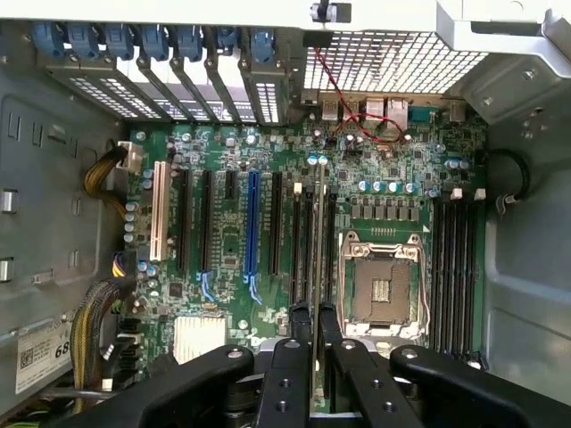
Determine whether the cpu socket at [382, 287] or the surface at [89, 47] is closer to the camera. The surface at [89, 47] is nearer the lens.
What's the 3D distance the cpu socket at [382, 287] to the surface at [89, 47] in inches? About 10.8 inches apart.
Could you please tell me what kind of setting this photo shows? Inside an open computer case
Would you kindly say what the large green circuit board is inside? A metal computer case
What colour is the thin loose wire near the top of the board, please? Red
